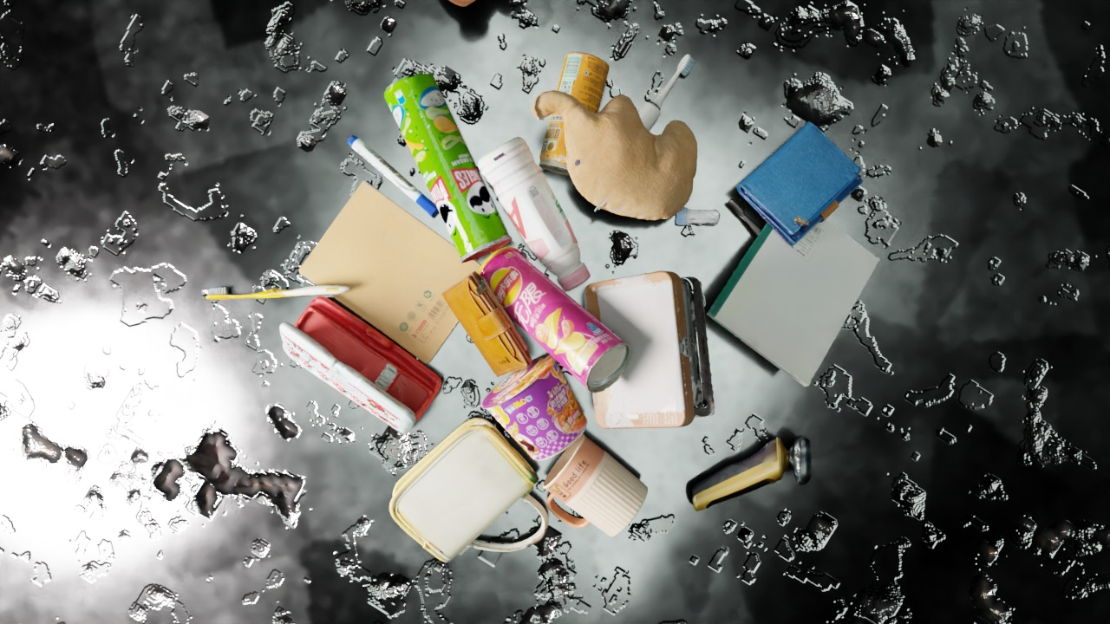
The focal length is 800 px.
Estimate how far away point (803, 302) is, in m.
0.982
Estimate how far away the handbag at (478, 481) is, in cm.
101.0
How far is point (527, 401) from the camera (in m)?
0.935
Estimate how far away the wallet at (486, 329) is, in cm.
97.4
